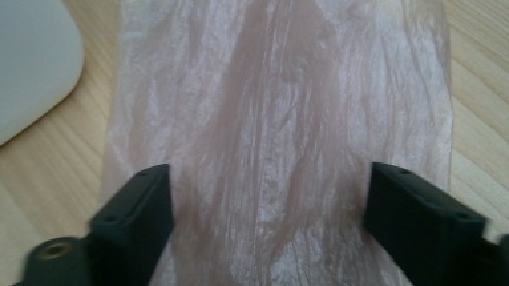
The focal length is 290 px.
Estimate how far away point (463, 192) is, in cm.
10.6
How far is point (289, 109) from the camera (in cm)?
11.5
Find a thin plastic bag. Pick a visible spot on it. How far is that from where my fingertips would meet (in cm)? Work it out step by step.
Where the fingertips would meet: at (265, 176), depth ≈ 11.2 cm
Thin plastic bag: at (281, 133), depth ≈ 11.3 cm
Forward = object depth − fingertip depth = 11.3 − 11.2 = 0.1 cm
Right of the fingertips ≈ 0.6 cm
Down from the fingertips ≈ -1.7 cm
Distance = √(forward² + right² + down²) = √(0.1² + 0.6² + (-1.7)²) = 1.8 cm
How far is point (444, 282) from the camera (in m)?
0.063
